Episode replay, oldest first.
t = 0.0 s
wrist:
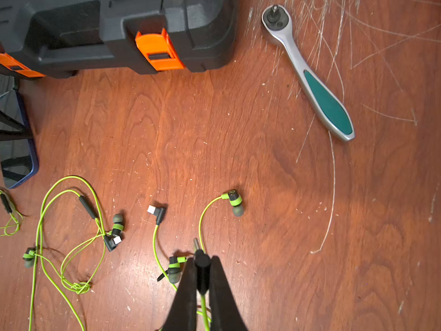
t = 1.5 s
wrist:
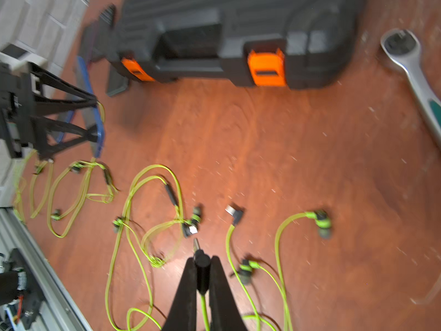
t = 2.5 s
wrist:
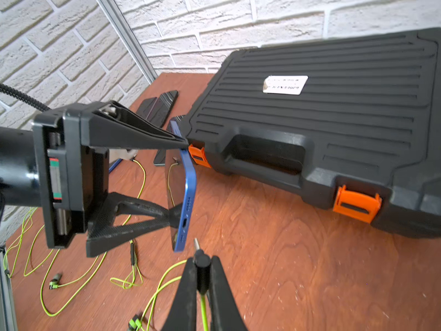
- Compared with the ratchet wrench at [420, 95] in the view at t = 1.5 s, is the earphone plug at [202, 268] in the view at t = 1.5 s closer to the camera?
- Yes.
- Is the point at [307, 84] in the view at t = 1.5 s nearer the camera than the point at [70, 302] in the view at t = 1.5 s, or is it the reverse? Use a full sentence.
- Of the point at [307, 84] in the view at t = 1.5 s and the point at [70, 302] in the view at t = 1.5 s, the one in front from the camera's view is the point at [307, 84] in the view at t = 1.5 s.
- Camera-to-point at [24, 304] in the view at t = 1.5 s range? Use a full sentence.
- The distance from the camera to the point at [24, 304] in the view at t = 1.5 s is 375mm.
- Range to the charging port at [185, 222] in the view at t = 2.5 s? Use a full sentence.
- By my estimate, the charging port at [185, 222] in the view at t = 2.5 s is 148mm from the camera.
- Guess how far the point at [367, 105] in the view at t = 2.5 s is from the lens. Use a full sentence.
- The point at [367, 105] in the view at t = 2.5 s sits 239mm from the camera.
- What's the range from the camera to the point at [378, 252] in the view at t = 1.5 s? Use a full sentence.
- The depth at the point at [378, 252] in the view at t = 1.5 s is 181mm.
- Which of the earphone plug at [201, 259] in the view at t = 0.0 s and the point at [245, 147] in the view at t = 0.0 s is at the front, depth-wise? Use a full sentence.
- Out of the earphone plug at [201, 259] in the view at t = 0.0 s and the point at [245, 147] in the view at t = 0.0 s, closest to the camera is the earphone plug at [201, 259] in the view at t = 0.0 s.
